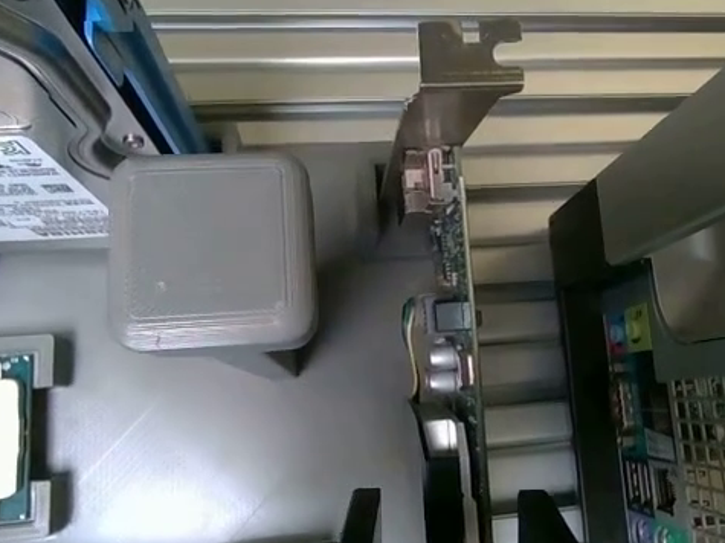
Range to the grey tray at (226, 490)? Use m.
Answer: About 0.211 m from the camera.
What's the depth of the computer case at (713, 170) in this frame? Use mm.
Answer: The computer case at (713, 170) sits about 127 mm away.
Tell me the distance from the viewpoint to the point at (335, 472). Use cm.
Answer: About 21.4 cm from the camera.
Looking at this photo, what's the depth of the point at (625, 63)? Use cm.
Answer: It's roughly 25.9 cm from the lens.
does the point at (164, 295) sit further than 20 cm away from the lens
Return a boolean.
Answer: false
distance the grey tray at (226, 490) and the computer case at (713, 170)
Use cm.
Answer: About 18.0 cm.
